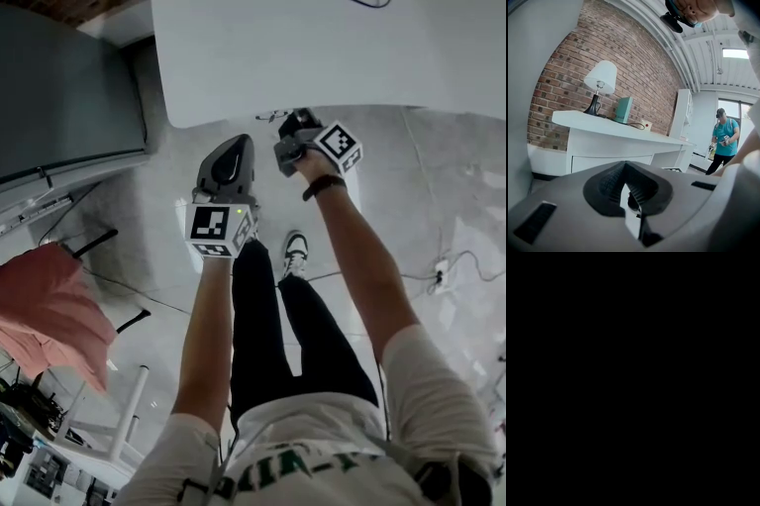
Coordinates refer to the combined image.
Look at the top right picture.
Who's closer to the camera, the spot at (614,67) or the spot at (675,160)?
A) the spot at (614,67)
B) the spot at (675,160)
A)
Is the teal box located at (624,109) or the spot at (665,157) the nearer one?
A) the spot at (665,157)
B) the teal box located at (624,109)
B)
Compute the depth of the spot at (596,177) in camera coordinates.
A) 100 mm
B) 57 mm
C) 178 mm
B)
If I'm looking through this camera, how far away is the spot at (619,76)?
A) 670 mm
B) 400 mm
A)
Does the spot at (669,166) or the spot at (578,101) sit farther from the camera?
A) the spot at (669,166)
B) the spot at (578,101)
A)
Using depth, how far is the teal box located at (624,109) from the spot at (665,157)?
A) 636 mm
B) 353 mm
A)
